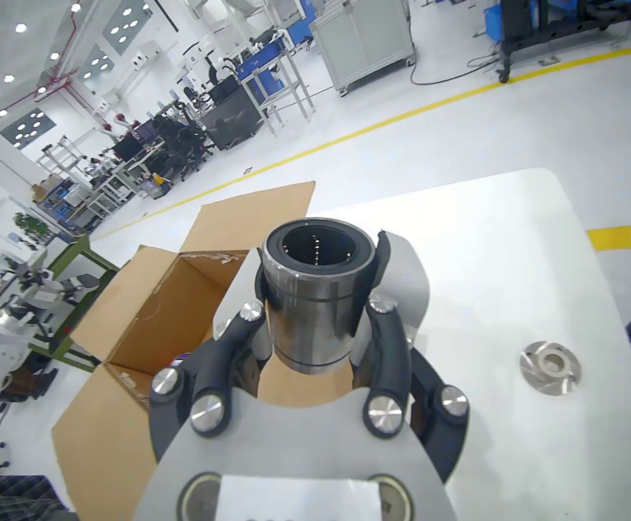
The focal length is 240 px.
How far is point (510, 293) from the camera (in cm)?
29.4
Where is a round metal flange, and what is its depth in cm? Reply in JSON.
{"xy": [549, 367], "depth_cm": 21.8}
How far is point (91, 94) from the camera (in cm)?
519.9
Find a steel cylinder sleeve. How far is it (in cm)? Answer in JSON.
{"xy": [315, 300], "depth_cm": 9.5}
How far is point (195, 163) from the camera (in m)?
4.213
